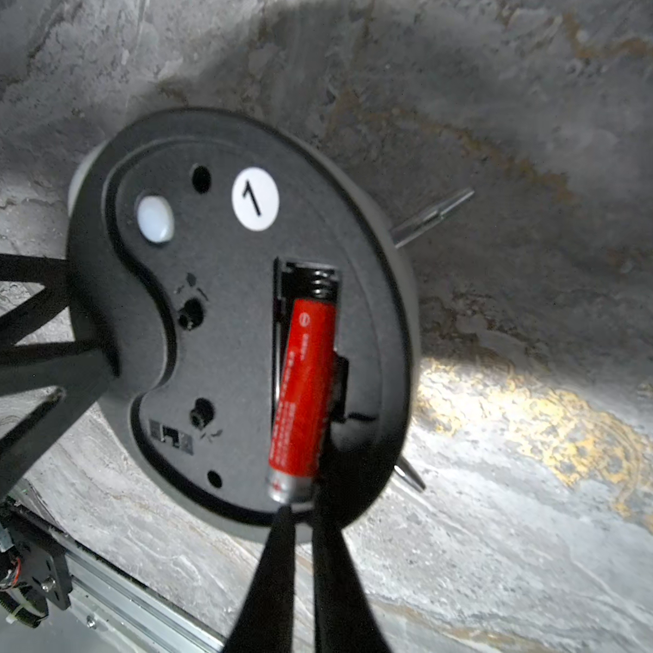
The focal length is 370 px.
Operator: How long is the battery physically (cm)? A rough figure will do. Number only.
Robot: 6
Operator: What depth does the camera see the battery at (cm)? A rough figure will do. Number only.
Robot: 9
